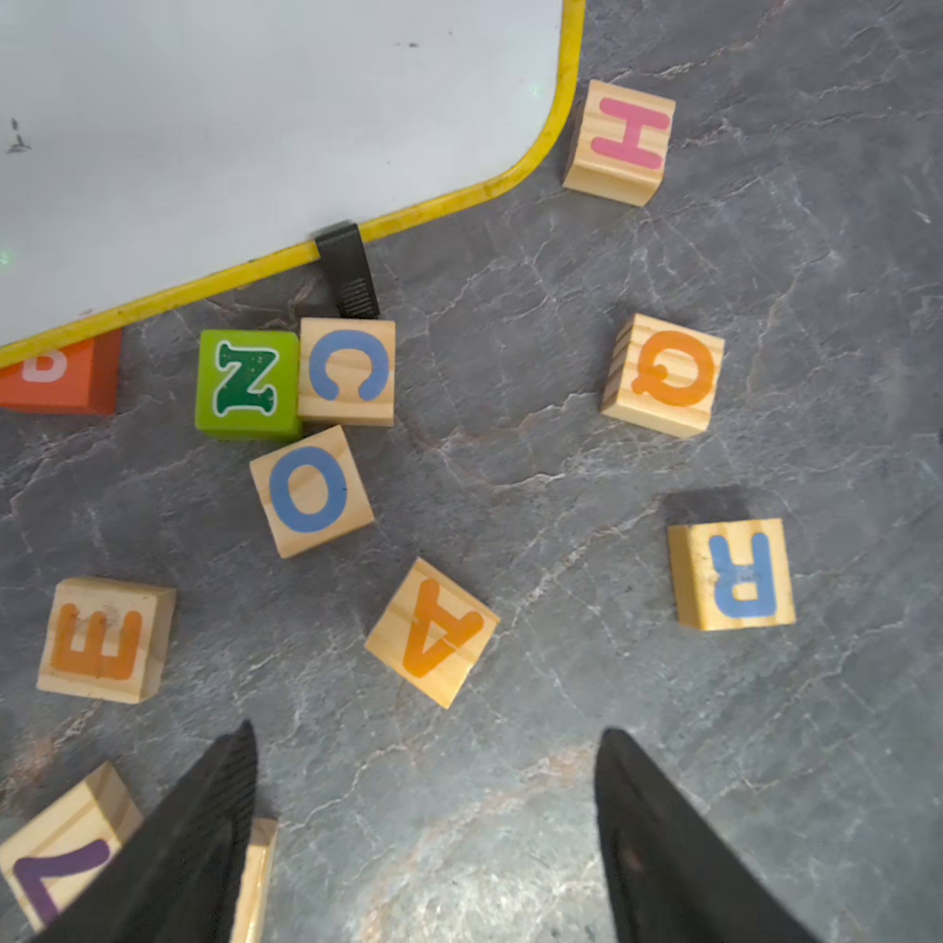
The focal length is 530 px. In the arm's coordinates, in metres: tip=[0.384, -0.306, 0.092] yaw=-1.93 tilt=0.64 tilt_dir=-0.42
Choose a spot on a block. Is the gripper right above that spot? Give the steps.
Block: pixel (430, 633)
Spot straight below the gripper: (399, 677)
Offset right in the image ≈ 0.009 m
Offset up in the image ≈ 0.015 m
Image right, in the arm's axes = (cos(yaw), sin(yaw)) = (cos(-1.93), sin(-1.93)) = (-0.352, -0.936)
Image up, in the arm's axes = (-sin(yaw), cos(yaw)) = (0.936, -0.352)
Move = offset right * image right + offset up * image up = 0.009 * (-0.352, -0.936) + 0.015 * (0.936, -0.352) = (0.011, -0.014) m
Target = tip + move = (0.384, -0.306) + (0.011, -0.014) = (0.395, -0.320) m
Length of the move = sqrt(0.011^2 + (-0.014)^2) = 0.018 m
Lined up (within 0.02 m)? 0.018 < 0.02, so yes
